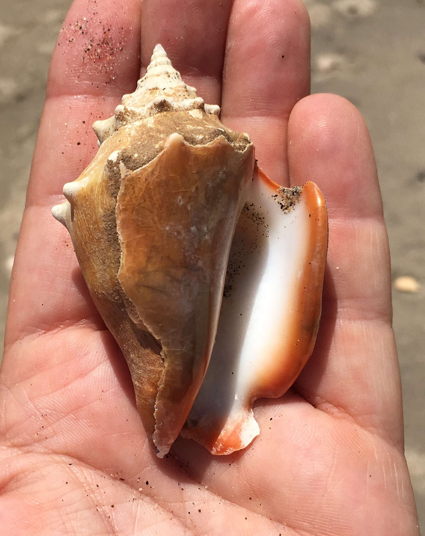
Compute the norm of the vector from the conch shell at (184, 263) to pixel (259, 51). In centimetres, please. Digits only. 5.9
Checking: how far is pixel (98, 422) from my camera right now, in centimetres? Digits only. 14.2
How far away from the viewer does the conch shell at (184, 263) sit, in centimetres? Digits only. 12.9
